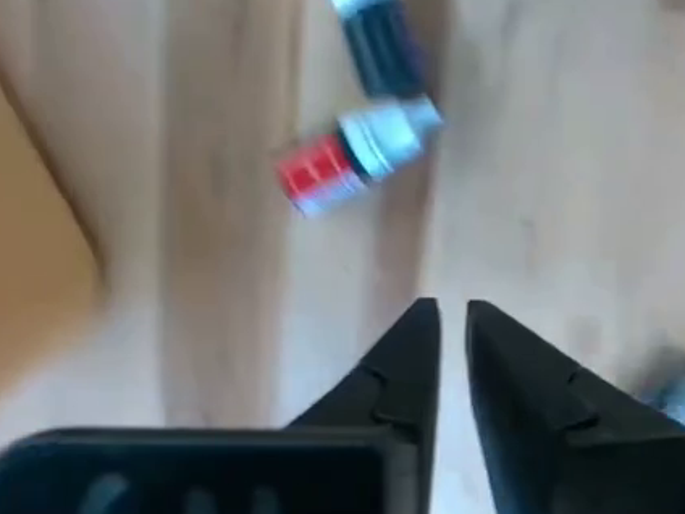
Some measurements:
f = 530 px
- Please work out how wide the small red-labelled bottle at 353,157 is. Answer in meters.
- I'd estimate 0.020 meters.
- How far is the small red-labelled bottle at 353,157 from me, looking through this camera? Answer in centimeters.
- Looks like 14.2 centimeters.
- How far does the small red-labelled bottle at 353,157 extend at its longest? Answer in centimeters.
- I make the small red-labelled bottle at 353,157 about 4.7 centimeters.
